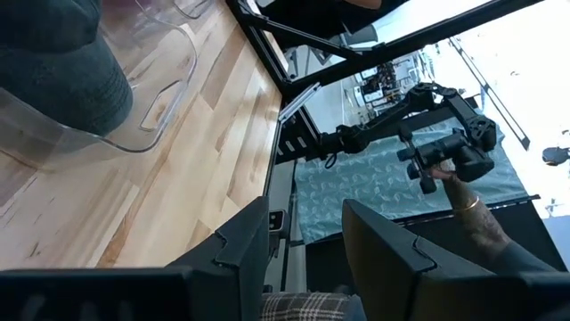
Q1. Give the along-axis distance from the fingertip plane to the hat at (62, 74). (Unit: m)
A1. about 0.138 metres

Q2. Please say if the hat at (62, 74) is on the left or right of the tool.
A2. left

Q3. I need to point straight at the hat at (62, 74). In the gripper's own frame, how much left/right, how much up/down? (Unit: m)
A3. 0.187 metres left, 0.044 metres up

